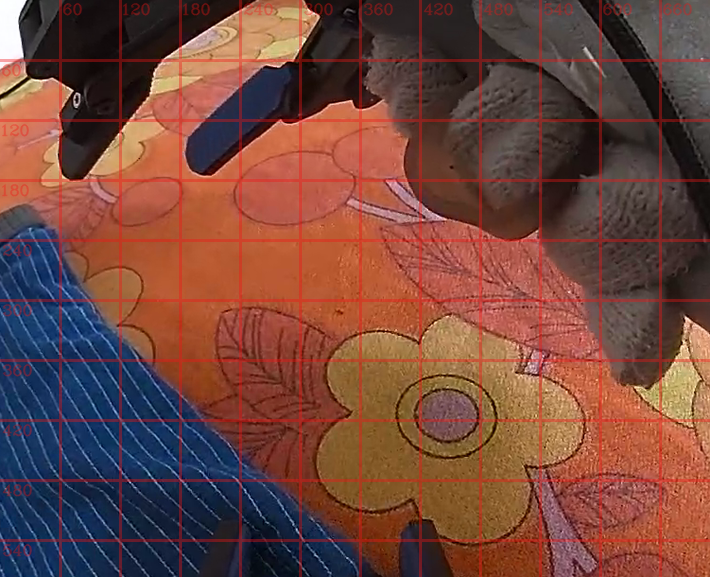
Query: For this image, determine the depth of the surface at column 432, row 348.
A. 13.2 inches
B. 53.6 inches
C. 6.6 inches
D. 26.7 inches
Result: C
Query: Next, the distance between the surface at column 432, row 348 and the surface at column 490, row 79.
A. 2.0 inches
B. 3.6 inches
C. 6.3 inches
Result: B
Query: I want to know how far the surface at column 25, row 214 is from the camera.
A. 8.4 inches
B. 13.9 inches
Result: A
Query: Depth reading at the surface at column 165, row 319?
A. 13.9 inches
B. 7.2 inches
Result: B
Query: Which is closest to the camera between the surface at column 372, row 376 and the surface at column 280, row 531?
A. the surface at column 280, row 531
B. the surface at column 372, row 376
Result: A
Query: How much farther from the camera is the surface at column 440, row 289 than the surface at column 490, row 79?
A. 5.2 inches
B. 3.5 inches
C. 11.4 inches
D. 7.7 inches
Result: B
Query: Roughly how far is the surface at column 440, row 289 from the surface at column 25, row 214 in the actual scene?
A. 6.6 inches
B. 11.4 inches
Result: A
